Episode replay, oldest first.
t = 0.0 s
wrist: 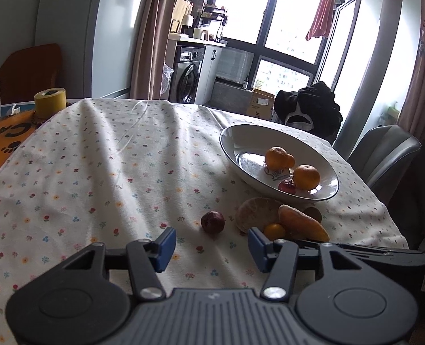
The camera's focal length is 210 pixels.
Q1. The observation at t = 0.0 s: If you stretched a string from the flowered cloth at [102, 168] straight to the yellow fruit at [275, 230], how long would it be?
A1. 0.216 m or so.

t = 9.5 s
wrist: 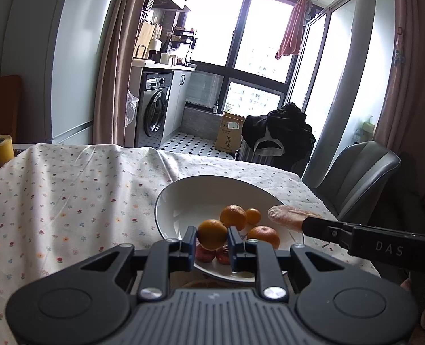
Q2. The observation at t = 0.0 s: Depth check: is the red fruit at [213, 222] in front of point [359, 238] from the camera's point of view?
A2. Yes

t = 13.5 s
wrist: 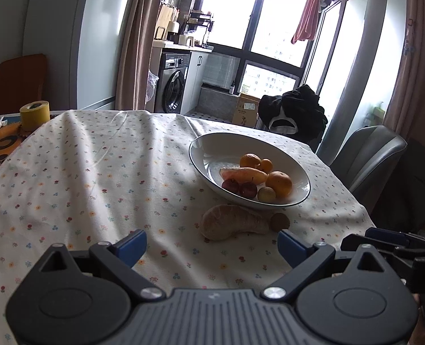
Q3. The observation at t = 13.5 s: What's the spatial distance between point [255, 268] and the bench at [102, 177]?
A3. Best guess: 0.237 m.

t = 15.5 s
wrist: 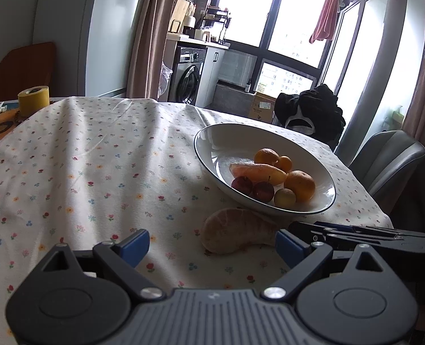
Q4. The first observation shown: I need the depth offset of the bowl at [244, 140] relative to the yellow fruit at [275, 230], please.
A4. Something like 0.157 m.

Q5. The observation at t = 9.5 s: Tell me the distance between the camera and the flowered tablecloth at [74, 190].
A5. About 0.285 m.

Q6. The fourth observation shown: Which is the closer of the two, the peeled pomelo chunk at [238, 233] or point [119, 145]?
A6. The peeled pomelo chunk at [238, 233] is closest.

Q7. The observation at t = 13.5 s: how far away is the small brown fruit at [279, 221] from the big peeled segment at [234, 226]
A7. I get 0.068 m.

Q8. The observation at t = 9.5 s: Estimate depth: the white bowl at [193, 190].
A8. Around 0.322 m.

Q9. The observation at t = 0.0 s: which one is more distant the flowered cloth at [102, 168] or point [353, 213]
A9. Point [353, 213] is the more distant one.

